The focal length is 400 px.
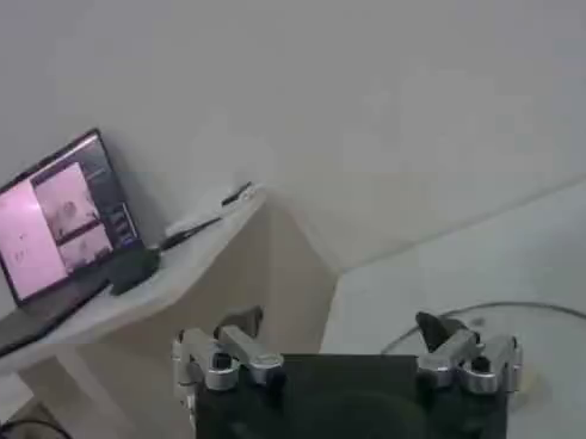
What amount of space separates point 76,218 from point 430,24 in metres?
0.701

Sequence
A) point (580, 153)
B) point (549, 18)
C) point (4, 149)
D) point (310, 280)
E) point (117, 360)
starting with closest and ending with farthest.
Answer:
point (549, 18), point (580, 153), point (310, 280), point (4, 149), point (117, 360)

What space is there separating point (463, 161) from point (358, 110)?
0.615ft

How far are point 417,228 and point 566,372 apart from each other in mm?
374

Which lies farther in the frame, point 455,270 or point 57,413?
point 57,413

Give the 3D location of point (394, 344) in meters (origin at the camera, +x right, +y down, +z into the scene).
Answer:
(0.122, 0.150, 0.464)

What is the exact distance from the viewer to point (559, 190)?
0.586 metres

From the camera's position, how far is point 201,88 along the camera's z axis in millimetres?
681

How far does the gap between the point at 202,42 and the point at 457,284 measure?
54.4 centimetres

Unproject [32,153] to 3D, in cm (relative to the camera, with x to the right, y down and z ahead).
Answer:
(-50.4, -12.8, 80.6)

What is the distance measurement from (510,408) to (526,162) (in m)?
0.416

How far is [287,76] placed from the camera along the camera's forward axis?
2.098ft

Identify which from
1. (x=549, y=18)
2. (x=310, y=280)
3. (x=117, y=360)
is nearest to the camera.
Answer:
(x=549, y=18)

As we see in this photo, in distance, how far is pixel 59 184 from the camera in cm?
78.3

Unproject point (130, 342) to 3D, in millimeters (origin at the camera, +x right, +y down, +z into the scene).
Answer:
(-361, 277, 906)

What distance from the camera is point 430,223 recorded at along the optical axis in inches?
25.93

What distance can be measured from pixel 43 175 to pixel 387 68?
67.2 cm

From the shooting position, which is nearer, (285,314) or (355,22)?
(355,22)

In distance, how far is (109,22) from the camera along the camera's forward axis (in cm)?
68.4

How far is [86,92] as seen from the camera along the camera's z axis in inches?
28.92

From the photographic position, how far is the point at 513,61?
1.804ft

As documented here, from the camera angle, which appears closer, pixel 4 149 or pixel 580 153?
pixel 580 153

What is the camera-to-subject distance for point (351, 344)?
0.510m
